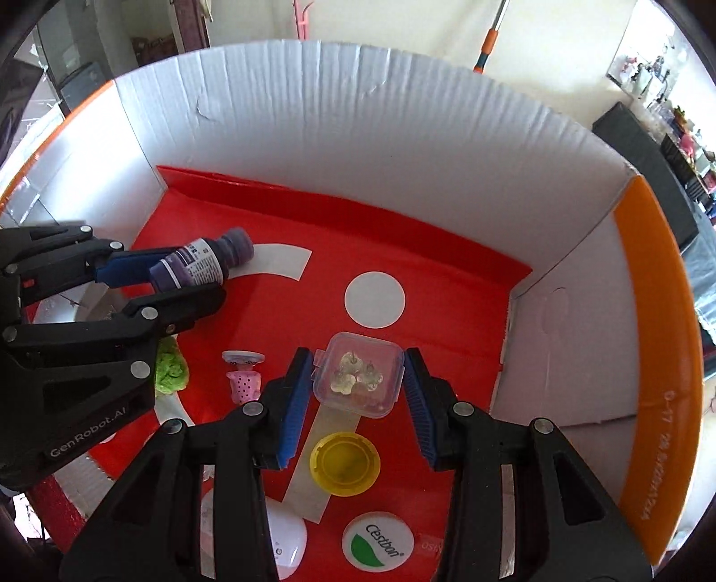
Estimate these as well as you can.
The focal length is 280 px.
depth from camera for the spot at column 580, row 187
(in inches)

Estimated at 3.0 in.

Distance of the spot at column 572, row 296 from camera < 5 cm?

no

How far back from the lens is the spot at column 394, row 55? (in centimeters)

7.1 cm, roughly.

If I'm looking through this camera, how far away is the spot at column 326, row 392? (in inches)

Maybe 4.0 in.

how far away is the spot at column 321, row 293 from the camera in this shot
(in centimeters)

14.8 cm or so.

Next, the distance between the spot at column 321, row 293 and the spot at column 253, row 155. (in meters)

~0.085 m

